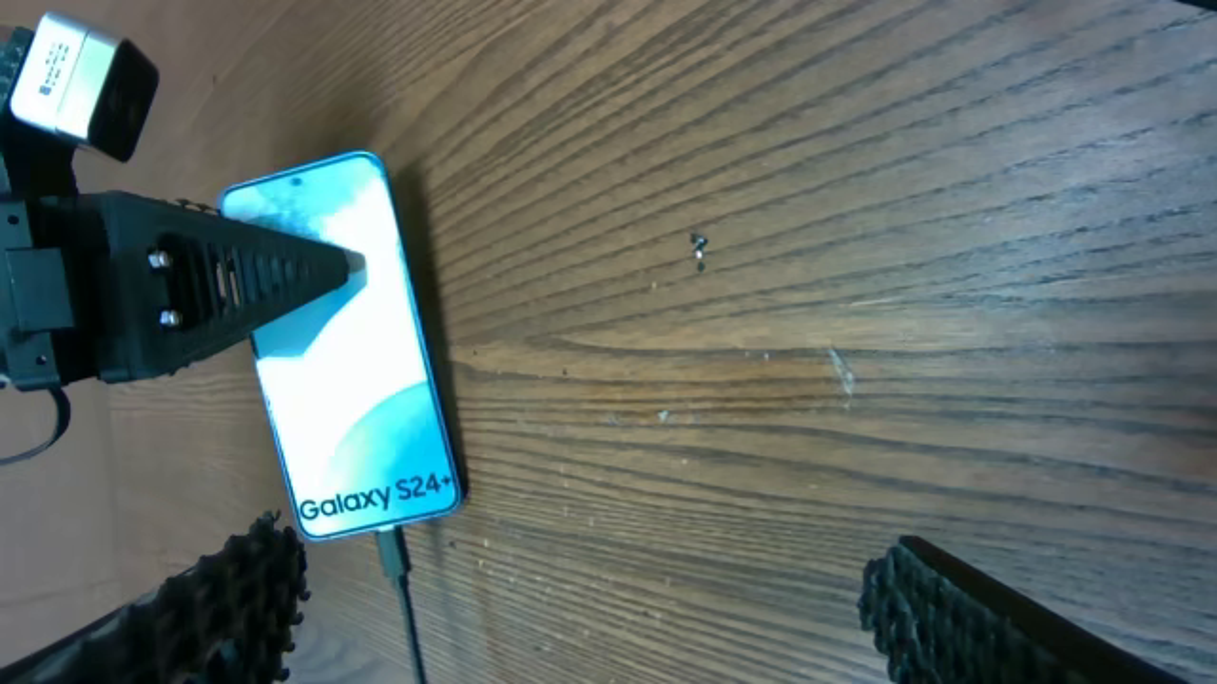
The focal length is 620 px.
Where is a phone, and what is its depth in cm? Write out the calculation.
Location: (339, 352)
Edges: (296, 167), (382, 527)
Size in pixels = sqrt((382 - 296)**2 + (527 - 167)**2) = 370 px
Actual size ~ 15.8 cm
Depth = focal length * actual size / size in pixels = 620 * 15.8 / 370 = 26.5 cm
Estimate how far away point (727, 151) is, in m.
0.18
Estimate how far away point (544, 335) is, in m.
0.23
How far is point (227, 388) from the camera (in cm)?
45.5
